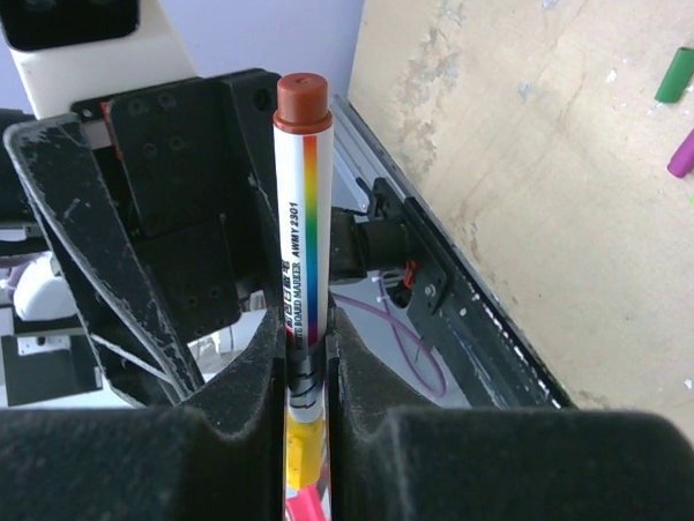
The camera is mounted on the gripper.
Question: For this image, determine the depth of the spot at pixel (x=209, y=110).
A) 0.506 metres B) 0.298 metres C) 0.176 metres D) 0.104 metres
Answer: C) 0.176 metres

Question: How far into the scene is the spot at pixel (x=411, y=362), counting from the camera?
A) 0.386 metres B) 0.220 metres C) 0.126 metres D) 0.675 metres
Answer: D) 0.675 metres

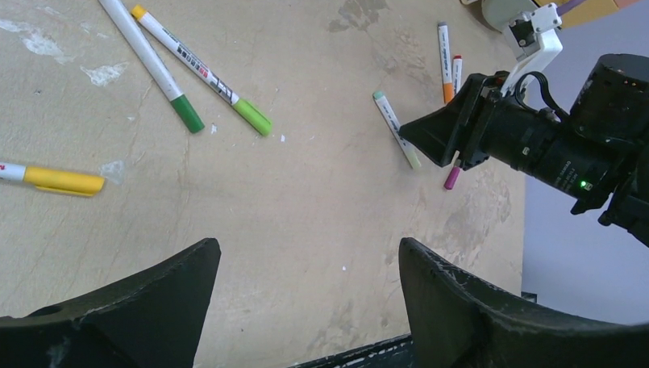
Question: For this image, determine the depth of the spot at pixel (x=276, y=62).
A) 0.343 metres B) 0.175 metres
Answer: A) 0.343 metres

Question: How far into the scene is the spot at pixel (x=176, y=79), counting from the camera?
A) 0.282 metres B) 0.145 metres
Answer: A) 0.282 metres

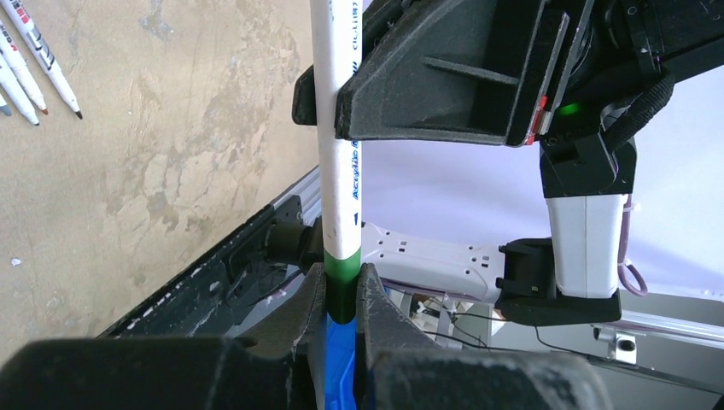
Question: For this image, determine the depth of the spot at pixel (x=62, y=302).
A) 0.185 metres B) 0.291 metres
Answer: B) 0.291 metres

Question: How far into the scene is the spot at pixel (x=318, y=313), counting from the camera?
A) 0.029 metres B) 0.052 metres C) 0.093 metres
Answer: C) 0.093 metres

